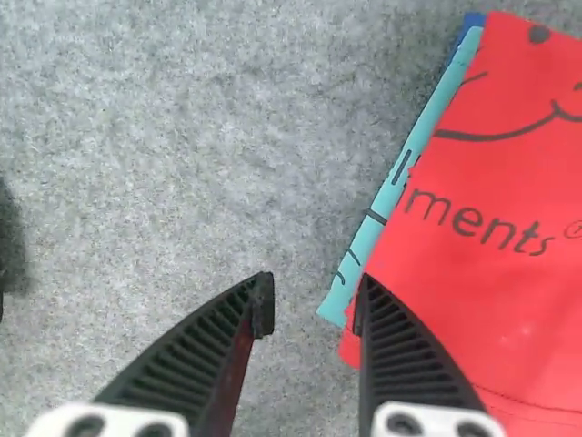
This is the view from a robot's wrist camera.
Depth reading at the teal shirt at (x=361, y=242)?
Close to 22 cm.
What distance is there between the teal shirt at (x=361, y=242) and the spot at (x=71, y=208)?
Close to 17 cm.
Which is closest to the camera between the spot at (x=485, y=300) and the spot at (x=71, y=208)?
The spot at (x=485, y=300) is nearer.
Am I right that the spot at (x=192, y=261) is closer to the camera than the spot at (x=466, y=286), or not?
No
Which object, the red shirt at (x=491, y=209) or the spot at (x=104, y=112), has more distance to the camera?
It's the spot at (x=104, y=112).
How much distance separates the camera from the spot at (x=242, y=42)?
Depth: 21 cm.
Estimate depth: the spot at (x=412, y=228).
That's 18 cm.
